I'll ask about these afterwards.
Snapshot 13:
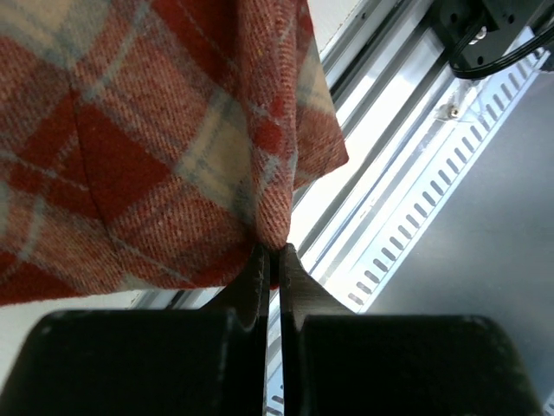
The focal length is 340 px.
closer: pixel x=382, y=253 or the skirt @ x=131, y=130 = The skirt @ x=131, y=130
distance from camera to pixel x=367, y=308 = 0.28 metres
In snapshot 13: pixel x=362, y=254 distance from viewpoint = 0.27 metres
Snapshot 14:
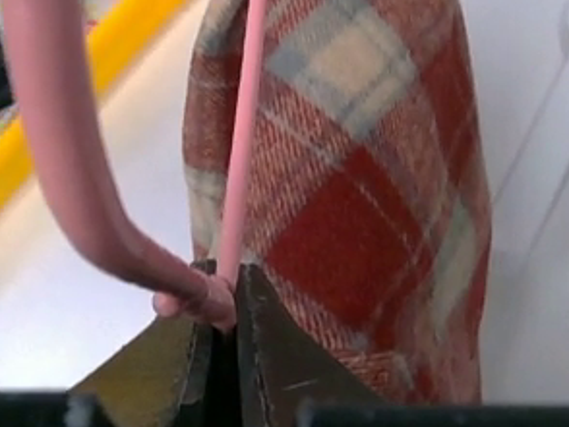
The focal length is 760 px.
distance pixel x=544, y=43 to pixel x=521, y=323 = 0.20 metres
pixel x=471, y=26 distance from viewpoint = 0.56 metres
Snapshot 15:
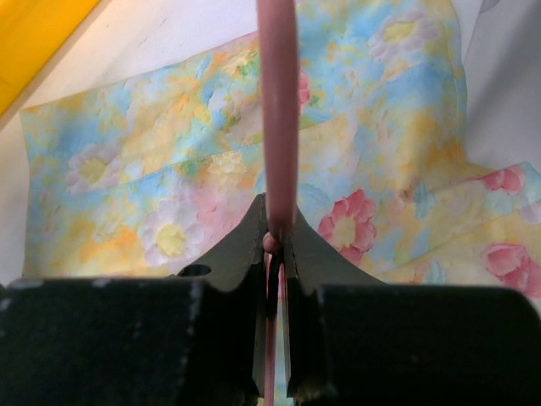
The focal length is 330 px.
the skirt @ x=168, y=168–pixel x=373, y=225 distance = 0.18 metres
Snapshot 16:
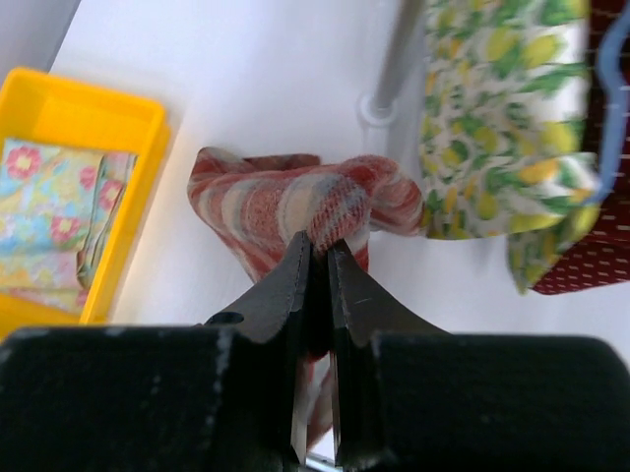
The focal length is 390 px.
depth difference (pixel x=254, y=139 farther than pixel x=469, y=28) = 0.31 metres
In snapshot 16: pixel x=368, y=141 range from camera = 0.58 metres
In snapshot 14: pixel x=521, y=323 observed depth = 0.48 metres
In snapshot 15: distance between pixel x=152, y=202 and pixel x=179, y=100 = 0.10 metres
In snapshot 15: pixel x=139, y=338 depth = 0.03 metres
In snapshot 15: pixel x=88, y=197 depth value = 0.30 metres
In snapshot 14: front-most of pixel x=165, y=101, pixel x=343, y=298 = Pixel x=343, y=298
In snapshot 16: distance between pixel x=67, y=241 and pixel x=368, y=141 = 0.47 metres
